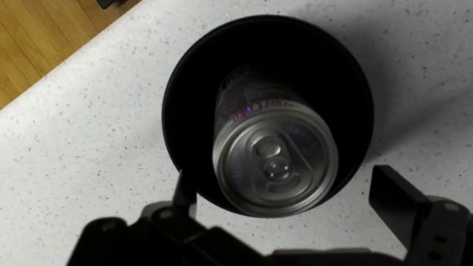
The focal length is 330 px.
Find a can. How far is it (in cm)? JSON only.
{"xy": [275, 150], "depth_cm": 13.9}
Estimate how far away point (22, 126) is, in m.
0.279
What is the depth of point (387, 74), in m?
0.227
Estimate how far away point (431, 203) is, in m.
0.123
